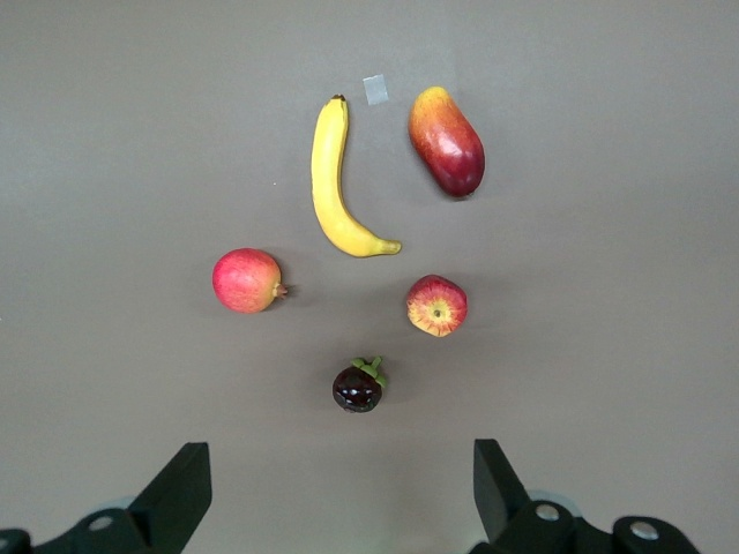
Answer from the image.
Q1. In a horizontally flipped copy of this photo, which side of the small red fruit located at x=247, y=276 would the apple located at x=434, y=300 be on: right or left?
A1. left

Q2. To centre the small red fruit located at x=247, y=276, which direction would be counterproductive to pan, right or left?
A2. right

Q3. To extend this photo's scene beyond the gripper, continuing away from the apple located at x=434, y=300, should I add canvas on the left or right edge?
A3. left

